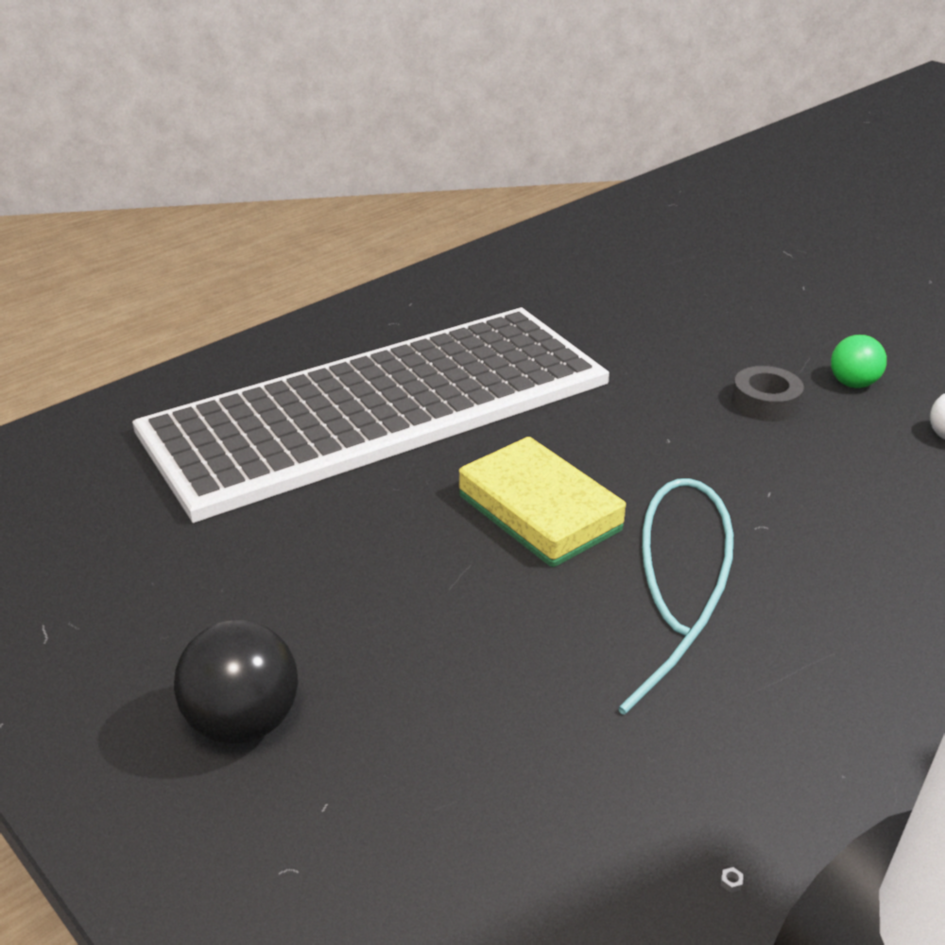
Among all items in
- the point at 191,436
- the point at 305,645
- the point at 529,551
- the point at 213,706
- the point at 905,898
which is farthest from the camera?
the point at 191,436

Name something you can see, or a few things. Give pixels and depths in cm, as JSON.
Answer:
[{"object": "ball", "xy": [858, 361], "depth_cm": 89.7}]

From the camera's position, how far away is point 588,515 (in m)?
0.747

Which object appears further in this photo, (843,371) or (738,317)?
(738,317)

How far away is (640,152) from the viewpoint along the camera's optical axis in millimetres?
3497

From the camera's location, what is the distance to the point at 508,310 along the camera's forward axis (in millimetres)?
1033

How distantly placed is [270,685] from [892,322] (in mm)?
693

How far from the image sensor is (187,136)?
3256 mm

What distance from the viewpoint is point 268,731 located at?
1.988ft

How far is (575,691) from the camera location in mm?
654

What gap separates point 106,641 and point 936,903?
0.509m

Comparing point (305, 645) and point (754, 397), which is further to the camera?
point (754, 397)

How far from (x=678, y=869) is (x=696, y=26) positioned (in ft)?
10.419

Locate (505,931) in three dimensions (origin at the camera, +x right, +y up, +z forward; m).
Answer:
(0.015, -0.218, 0.531)

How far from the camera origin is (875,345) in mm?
901

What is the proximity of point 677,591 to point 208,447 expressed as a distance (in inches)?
13.98

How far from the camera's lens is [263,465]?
0.806m

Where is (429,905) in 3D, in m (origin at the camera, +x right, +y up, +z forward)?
(-0.021, -0.210, 0.541)
